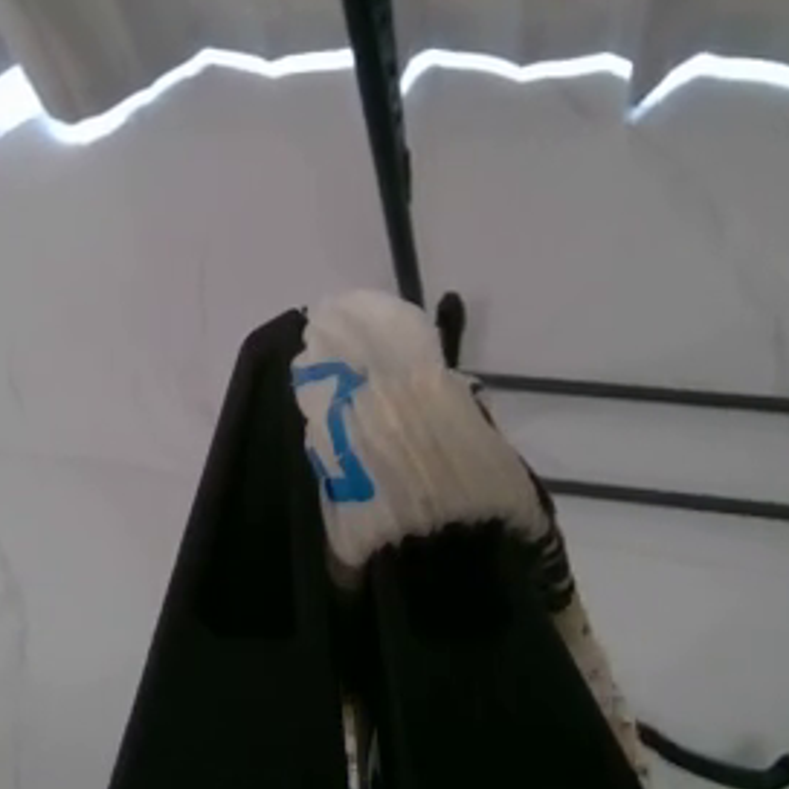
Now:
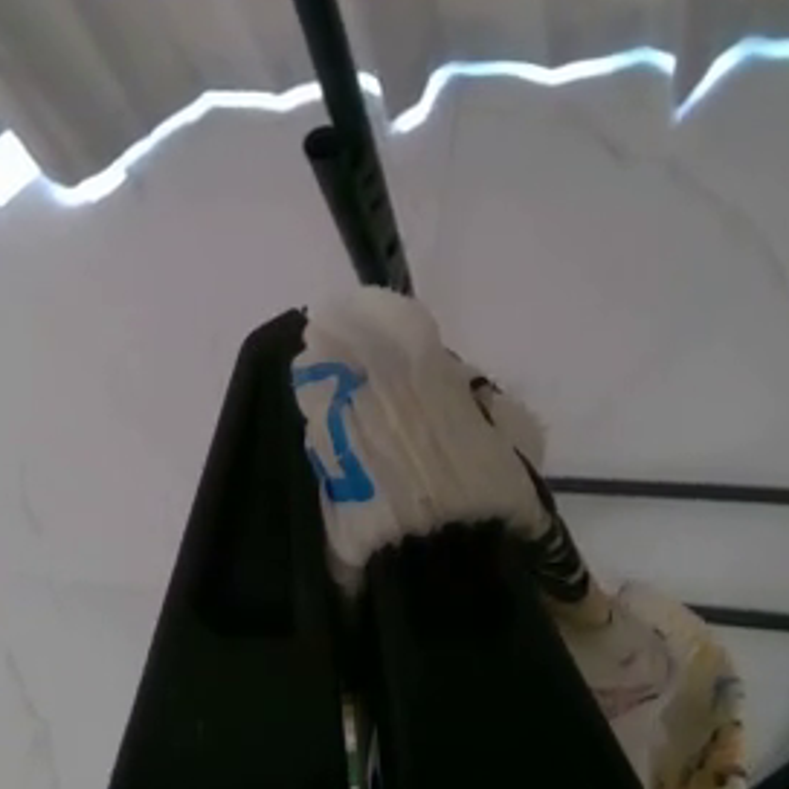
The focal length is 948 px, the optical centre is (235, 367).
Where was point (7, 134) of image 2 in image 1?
[14, 69]
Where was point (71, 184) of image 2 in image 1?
[70, 121]
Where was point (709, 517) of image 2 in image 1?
[639, 419]
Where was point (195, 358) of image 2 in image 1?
[181, 269]
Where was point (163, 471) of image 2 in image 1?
[145, 365]
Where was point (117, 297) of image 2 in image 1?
[110, 213]
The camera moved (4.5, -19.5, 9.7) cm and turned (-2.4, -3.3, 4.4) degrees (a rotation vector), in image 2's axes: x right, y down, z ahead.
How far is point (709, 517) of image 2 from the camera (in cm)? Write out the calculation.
Match in image 1: (639, 419)
Lens distortion: small
With the camera's turn undone = (639, 419) rotated by (2.4, 3.3, -4.4) degrees = (706, 346)
Disparity in y = 346 - 517 = -171 px
Pixels from centre = 346 - 367 = -21 px
Depth = (focal length * move down - pixels from centre * move ahead) / disparity = (948 * (-19.5) - (-21) * 9.7) / (-171) = (-18486 - (-203.7)) / (-171) = -18282.3 / (-171) = 106.9 cm
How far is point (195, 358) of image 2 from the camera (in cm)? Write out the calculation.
Match in image 1: (181, 269)
Lens distortion: small
With the camera's turn undone = (181, 269) rotated by (2.4, 3.3, -4.4) degrees = (227, 231)
Disparity in y = 231 - 358 = -127 px
Pixels from centre = 231 - 367 = -136 px
Depth = (focal length * move down - pixels from centre * move ahead) / disparity = (948 * (-19.5) - (-136) * 9.7) / (-127) = (-18486 - (-1319.2)) / (-127) = -17166.8 / (-127) = 135.2 cm
